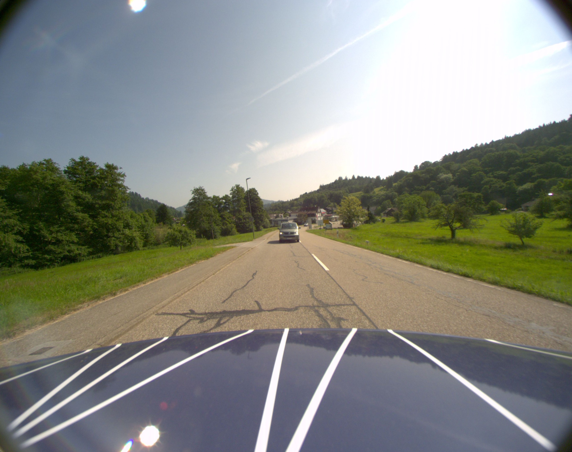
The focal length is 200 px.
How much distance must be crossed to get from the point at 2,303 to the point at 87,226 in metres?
52.6

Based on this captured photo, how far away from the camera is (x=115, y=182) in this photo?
4099cm

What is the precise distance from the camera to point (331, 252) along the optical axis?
12867mm

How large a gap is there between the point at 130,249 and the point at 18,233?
48.8 ft

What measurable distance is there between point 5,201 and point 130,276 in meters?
42.3

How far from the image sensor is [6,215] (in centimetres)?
2947

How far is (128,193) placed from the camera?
46.2 metres

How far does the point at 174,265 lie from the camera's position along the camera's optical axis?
28.2 feet

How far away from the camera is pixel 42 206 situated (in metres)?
33.2

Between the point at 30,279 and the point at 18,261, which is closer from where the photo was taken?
the point at 30,279

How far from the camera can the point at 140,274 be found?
23.5ft

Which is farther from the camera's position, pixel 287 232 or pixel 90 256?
pixel 90 256

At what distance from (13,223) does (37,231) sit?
2733 mm

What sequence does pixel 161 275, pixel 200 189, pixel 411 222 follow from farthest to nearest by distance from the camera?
pixel 411 222, pixel 200 189, pixel 161 275

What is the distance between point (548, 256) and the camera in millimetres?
20704

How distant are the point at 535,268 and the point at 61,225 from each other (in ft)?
208

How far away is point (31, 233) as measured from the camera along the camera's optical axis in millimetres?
31255

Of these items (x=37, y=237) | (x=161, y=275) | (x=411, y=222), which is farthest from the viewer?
(x=411, y=222)

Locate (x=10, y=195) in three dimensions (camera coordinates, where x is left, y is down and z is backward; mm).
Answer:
(47561, -5628, -34517)

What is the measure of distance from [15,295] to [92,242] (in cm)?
4515

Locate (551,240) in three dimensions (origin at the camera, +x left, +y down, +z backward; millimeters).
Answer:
(-39118, 1762, -29748)

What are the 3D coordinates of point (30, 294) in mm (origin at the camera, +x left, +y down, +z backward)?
(7180, 1841, -5611)

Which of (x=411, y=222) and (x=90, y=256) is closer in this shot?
(x=90, y=256)
